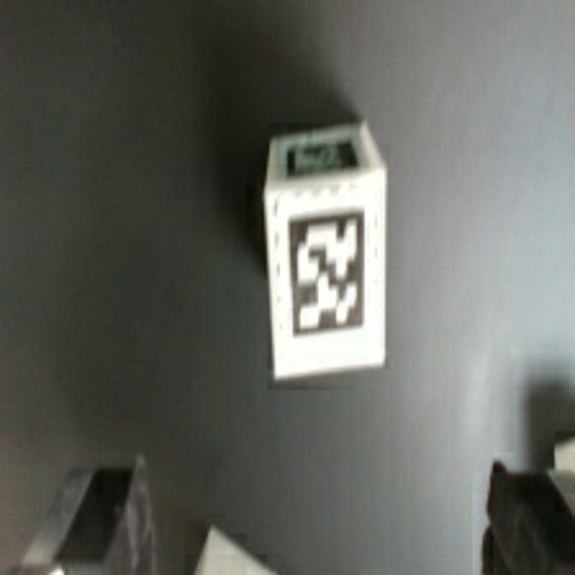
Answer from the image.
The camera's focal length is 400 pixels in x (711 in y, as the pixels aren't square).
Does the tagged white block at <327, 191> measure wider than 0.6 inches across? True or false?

True.

